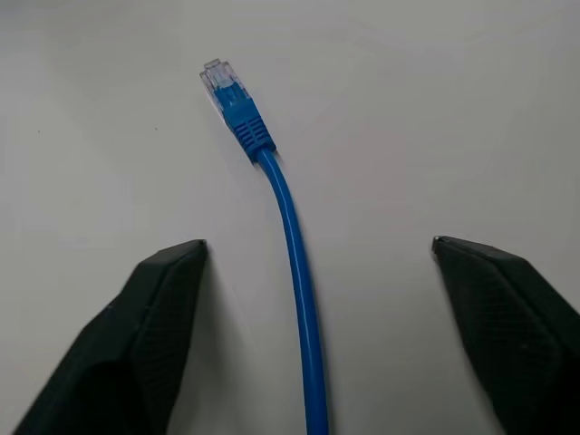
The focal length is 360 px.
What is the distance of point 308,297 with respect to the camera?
91 millimetres

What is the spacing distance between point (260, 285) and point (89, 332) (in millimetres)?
45

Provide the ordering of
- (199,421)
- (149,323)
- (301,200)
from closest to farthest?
1. (149,323)
2. (199,421)
3. (301,200)

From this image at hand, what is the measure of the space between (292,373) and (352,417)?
17 mm

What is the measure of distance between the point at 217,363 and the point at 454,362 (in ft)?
0.192

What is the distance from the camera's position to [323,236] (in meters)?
0.103

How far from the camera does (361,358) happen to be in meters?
0.088

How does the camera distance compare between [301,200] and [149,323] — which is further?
[301,200]

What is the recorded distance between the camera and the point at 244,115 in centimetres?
11.9

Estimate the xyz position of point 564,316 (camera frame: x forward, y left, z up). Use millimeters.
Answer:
(60, -47, -17)

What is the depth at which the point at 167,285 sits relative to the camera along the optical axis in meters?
0.070

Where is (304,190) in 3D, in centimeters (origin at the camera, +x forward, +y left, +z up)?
(11.1, -0.6, 0.8)

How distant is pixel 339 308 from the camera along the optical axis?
0.308ft

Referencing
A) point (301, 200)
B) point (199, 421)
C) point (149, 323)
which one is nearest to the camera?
point (149, 323)

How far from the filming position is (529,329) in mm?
62

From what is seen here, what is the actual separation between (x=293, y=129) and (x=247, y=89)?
0.083ft

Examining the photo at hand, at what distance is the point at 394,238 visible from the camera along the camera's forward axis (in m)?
0.103

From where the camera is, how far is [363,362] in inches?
3.46

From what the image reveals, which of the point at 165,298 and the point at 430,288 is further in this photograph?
the point at 430,288

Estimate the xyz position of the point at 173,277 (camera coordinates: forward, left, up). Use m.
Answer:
(0.073, 0.023, -0.012)

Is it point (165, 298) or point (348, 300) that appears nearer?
point (165, 298)

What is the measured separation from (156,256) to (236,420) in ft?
0.140

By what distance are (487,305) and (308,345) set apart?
4.0cm
